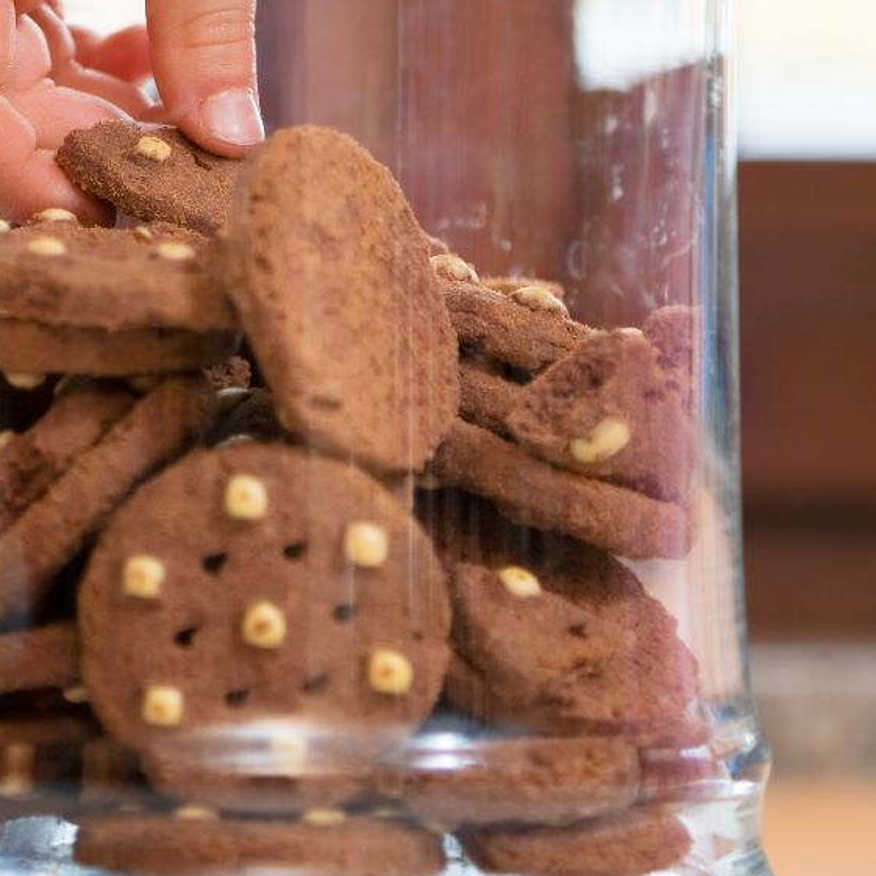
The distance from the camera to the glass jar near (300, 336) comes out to 453 millimeters.
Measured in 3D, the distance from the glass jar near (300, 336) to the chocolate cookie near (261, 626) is 38 millimeters.
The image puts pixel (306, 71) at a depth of 519 millimeters.
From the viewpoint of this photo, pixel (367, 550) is 454 millimeters away.
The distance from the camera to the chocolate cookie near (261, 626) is 452 millimeters.
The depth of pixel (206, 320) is 455 millimeters.
